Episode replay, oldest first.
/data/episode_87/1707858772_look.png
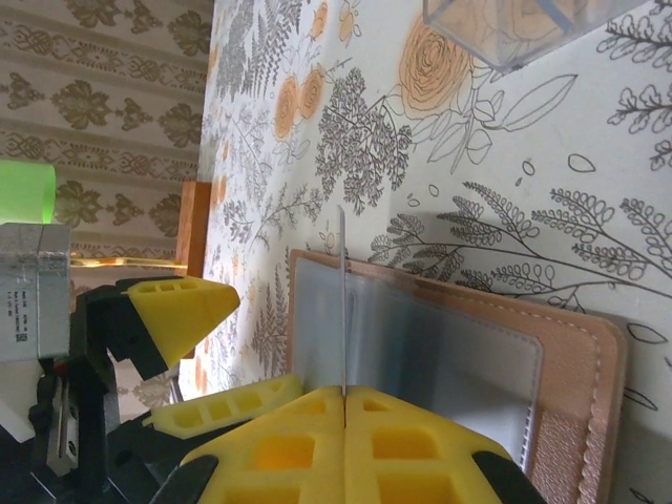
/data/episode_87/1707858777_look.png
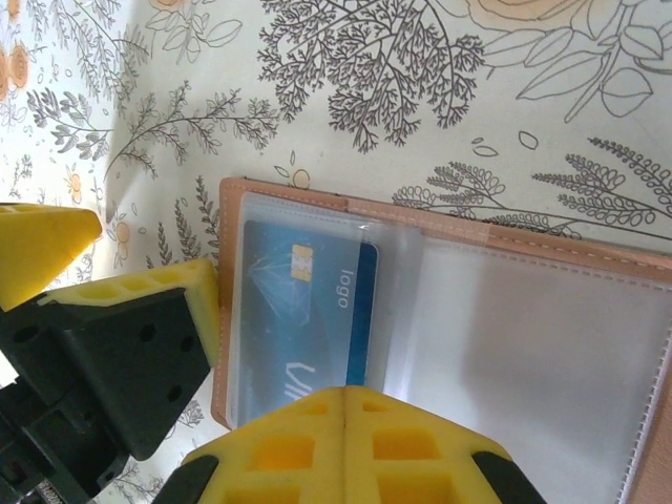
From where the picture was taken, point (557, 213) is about 10 cm away.
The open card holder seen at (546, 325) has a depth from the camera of 10 cm.
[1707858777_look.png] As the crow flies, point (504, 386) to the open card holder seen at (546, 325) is 2 cm.
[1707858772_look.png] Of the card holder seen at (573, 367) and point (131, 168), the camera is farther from point (131, 168).
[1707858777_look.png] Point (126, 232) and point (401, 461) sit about 20 cm from each other.
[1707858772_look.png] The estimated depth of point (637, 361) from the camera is 8 cm.
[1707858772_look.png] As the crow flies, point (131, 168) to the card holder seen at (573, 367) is 66 cm.
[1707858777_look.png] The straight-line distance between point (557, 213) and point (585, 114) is 2 cm.
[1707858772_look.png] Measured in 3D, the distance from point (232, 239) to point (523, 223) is 30 cm.
